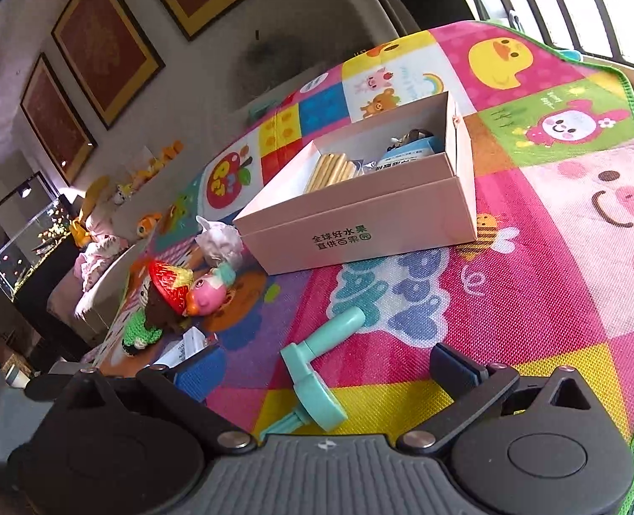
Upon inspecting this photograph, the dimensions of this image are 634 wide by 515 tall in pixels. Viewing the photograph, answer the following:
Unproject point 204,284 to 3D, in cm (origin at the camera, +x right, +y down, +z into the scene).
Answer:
(-11.2, 2.5, 29.6)

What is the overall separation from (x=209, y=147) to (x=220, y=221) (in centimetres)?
94.8

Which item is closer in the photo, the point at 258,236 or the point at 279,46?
the point at 258,236

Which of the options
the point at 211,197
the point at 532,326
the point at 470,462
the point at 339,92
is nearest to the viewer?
the point at 470,462

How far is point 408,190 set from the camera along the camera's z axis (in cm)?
19.0

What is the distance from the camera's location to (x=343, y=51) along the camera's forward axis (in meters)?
1.051

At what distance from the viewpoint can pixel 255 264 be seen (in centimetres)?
35.0

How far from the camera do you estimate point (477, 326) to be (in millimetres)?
147

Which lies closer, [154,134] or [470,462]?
[470,462]

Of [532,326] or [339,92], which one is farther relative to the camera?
[339,92]

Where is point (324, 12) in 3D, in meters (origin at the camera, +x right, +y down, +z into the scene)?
(0.023, -1.074, 1.062)

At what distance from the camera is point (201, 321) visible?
31.5cm

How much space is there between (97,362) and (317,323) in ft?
1.602

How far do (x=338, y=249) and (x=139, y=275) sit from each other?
711mm

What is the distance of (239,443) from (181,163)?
5.506 feet

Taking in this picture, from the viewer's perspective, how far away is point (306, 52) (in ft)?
3.849

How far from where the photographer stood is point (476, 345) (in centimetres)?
13.9

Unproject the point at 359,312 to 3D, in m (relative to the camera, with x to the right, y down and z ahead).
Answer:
(0.026, 0.033, 0.188)

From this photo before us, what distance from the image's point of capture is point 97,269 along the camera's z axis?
68.88 inches

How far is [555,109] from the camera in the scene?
0.270 m

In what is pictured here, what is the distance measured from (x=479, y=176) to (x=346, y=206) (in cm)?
14.0

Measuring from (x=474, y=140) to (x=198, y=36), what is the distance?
61.47 inches

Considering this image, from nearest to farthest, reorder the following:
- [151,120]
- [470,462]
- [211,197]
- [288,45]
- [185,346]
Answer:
[470,462] < [185,346] < [211,197] < [288,45] < [151,120]
